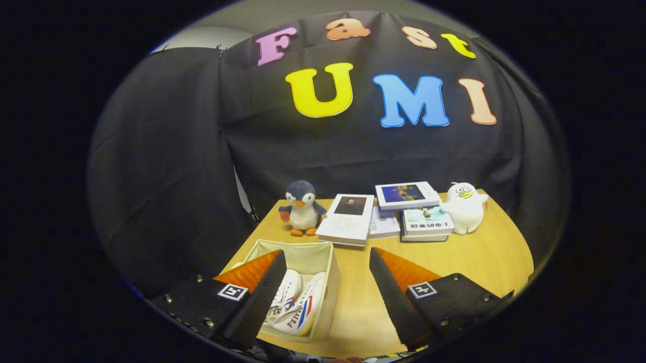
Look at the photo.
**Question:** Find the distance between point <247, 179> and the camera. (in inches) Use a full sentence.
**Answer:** From where the picture was taken, point <247, 179> is about 40.1 in away.

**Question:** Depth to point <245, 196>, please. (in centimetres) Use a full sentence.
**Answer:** From where the picture was taken, point <245, 196> is about 109.8 cm away.

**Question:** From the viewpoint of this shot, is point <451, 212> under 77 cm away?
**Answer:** yep

